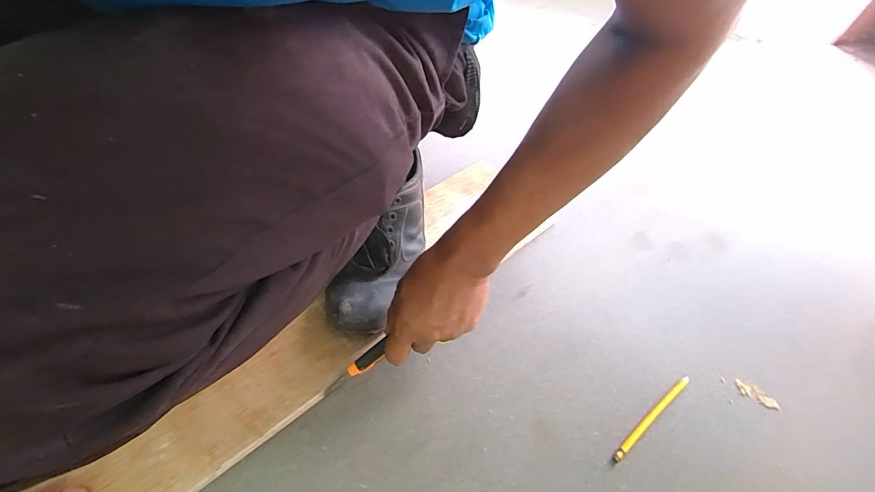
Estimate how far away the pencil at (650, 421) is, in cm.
45.0
